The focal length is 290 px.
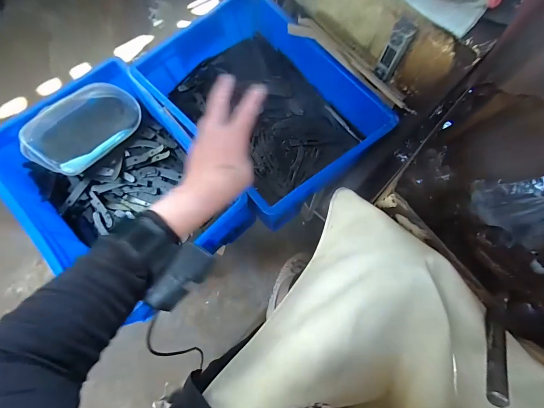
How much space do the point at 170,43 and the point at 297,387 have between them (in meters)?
0.618

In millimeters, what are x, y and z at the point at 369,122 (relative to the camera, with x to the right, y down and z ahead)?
(183, -153, 533)

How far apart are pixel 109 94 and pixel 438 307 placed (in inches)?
25.91

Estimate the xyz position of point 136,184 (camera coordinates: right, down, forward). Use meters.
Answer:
(-0.269, -0.038, 0.600)

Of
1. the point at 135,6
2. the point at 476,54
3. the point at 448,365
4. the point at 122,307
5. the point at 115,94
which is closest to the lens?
the point at 122,307

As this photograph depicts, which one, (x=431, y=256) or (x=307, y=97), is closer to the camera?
(x=431, y=256)

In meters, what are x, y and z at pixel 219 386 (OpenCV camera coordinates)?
(-0.059, 0.210, 0.332)

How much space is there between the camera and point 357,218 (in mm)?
431

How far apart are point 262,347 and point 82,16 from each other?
1.901 meters

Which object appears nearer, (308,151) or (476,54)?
(476,54)

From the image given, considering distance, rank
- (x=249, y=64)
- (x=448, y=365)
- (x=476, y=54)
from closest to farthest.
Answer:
(x=448, y=365)
(x=476, y=54)
(x=249, y=64)

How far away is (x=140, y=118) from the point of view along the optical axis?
0.606 m

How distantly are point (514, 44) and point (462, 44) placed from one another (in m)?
0.066

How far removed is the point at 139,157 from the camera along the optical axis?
2.002 ft

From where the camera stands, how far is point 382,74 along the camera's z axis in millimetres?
531

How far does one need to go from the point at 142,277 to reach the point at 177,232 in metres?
0.053

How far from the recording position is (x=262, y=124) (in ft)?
2.068

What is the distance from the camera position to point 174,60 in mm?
610

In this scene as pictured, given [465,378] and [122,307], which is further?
[465,378]

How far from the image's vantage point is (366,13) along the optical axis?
1.606 ft

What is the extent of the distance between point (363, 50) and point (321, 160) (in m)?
0.228

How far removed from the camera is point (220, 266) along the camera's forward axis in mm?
1186

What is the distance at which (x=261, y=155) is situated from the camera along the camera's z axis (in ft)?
2.009
